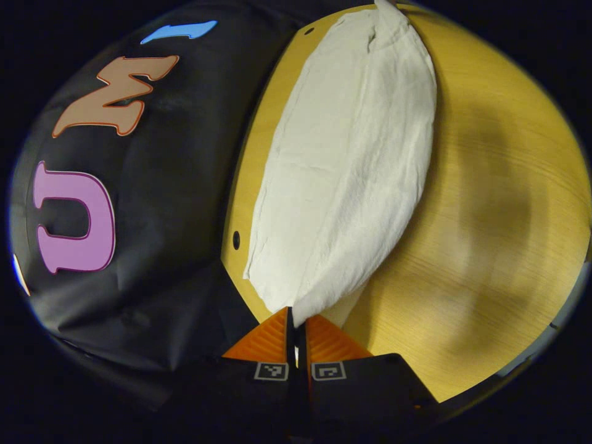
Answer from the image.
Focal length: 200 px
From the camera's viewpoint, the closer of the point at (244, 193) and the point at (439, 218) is the point at (439, 218).
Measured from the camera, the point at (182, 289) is 0.492 m away.
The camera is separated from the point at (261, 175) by 0.428 m.
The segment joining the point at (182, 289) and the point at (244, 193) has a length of 0.376 m.
